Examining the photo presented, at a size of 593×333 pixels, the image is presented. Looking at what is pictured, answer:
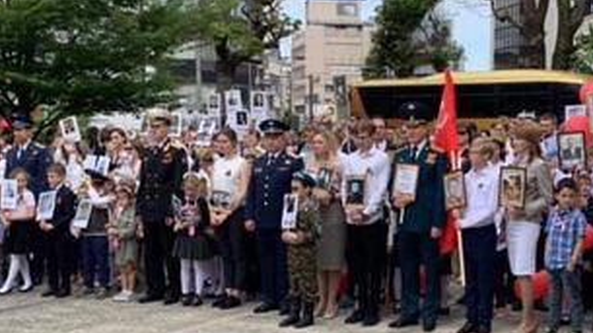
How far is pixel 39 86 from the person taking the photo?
15373 mm

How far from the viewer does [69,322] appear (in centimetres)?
1015

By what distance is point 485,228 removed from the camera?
8997 mm

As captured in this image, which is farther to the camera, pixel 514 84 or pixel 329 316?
pixel 514 84

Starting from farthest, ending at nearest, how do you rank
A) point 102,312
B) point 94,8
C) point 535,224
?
1. point 94,8
2. point 102,312
3. point 535,224

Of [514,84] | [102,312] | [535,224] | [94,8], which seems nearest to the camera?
[535,224]

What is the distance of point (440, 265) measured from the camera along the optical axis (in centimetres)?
955

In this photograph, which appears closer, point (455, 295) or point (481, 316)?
point (481, 316)

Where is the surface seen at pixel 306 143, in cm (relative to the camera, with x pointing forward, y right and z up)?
(1161, 11, 27)

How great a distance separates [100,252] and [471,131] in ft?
15.0

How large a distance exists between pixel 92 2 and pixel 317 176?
23.7 ft

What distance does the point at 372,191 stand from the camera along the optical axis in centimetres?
959

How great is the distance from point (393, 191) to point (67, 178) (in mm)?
4607

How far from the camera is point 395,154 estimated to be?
31.7ft

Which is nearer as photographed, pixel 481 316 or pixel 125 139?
pixel 481 316

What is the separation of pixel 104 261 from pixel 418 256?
13.0 ft

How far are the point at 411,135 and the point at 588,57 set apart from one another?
27.4m

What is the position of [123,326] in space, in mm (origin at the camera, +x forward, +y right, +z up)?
(9882, -1652, -1529)

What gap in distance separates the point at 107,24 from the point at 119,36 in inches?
10.6

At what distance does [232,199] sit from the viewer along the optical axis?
1054 centimetres

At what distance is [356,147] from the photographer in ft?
34.1

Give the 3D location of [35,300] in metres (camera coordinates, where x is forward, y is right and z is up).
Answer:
(11.49, -2.88, -1.49)

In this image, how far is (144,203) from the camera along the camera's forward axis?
11.1 m
